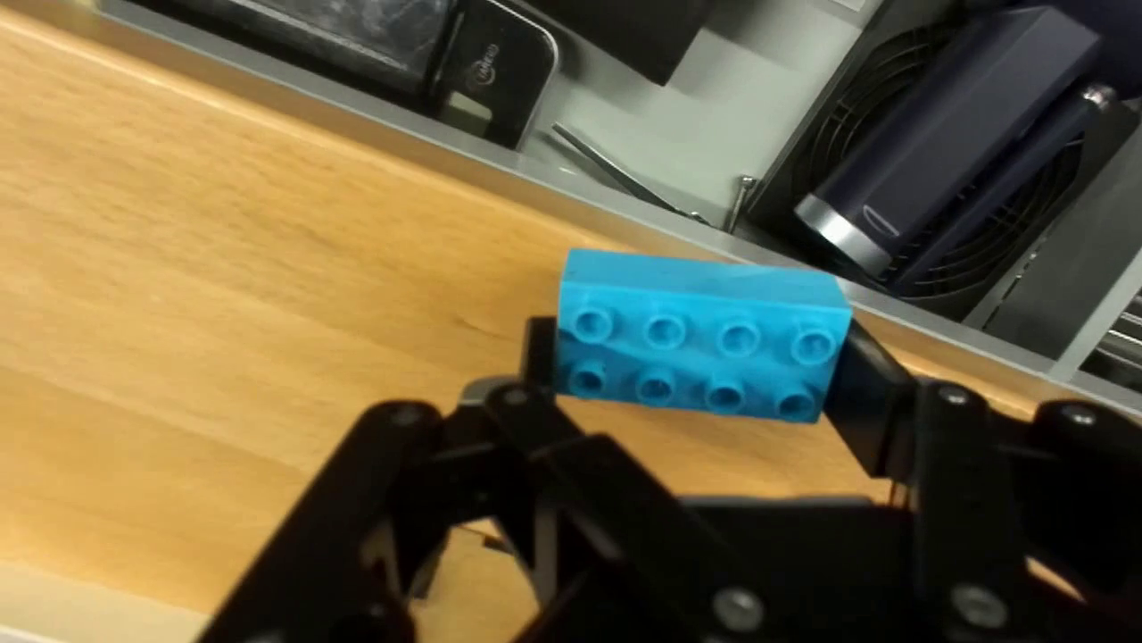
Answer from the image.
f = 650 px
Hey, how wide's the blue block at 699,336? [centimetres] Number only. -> 3.6
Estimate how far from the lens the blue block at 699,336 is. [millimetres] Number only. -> 149
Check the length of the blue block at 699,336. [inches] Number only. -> 2.5
